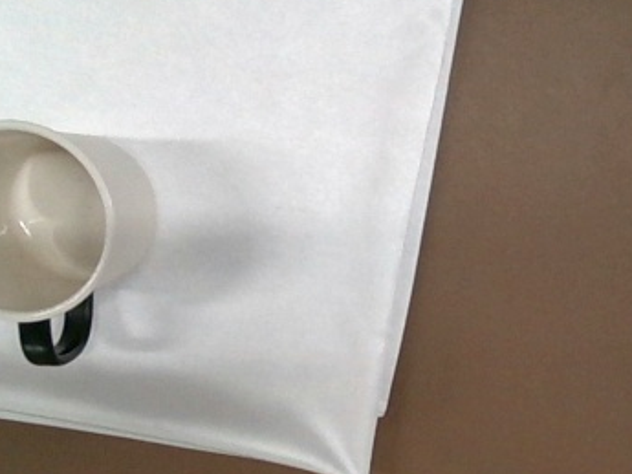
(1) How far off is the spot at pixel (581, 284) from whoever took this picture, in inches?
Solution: 16.3
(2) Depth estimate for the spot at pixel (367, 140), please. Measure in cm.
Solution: 41.1
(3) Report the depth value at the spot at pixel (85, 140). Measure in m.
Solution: 0.397
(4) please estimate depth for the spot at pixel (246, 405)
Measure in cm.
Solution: 42.9
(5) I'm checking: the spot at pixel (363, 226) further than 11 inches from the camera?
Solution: yes
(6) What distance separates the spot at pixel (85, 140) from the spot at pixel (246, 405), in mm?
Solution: 177
